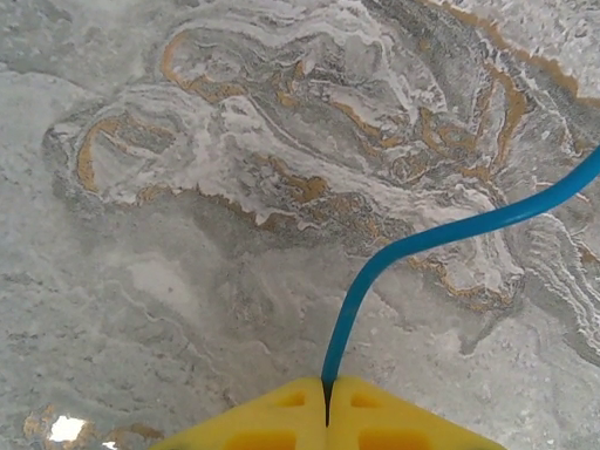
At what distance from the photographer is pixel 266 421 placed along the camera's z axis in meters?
0.072

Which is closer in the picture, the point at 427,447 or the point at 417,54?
the point at 427,447

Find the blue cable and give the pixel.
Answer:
(466, 226)

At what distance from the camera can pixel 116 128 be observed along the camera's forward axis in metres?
0.093

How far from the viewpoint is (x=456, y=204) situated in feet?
0.332

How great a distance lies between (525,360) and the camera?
10.5 centimetres

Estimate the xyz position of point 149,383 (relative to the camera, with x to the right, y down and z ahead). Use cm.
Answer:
(-3.1, 3.3, 9.7)

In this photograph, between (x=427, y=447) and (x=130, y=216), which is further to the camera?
(x=130, y=216)

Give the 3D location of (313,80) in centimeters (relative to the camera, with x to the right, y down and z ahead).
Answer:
(0.3, -3.0, 9.6)

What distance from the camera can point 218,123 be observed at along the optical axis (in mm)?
95

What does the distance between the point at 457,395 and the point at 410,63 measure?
0.248 feet

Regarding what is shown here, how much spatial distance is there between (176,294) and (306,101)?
0.159 feet

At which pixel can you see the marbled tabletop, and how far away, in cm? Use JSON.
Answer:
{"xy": [175, 245], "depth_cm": 9.6}

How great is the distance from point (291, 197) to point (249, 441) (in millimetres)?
48

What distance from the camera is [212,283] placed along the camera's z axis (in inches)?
3.81

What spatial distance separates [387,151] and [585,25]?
0.181ft

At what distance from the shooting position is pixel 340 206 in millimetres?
99

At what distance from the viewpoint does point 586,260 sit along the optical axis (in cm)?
10.5
